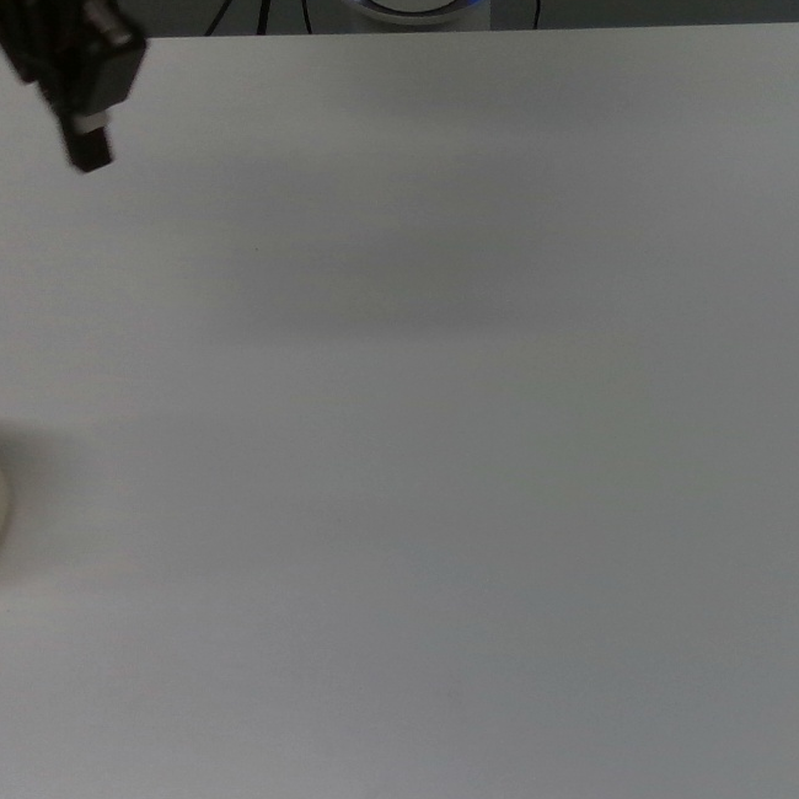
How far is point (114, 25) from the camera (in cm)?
53.1
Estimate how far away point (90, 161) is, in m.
0.601
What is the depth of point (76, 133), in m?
0.592
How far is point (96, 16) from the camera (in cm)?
52.8
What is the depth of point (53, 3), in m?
0.531
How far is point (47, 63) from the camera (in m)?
0.552
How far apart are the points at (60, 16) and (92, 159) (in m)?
0.086
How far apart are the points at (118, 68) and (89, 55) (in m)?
0.015
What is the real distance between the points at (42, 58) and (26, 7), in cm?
2.8
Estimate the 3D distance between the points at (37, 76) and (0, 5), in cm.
3.9
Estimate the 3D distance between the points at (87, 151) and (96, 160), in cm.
0.7
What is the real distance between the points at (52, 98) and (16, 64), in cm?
2.8
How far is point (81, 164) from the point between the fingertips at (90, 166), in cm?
1.2
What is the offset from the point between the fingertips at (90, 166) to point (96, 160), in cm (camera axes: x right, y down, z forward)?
0.9, 0.0, -1.5
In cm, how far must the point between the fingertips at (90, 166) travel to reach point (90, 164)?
1.8
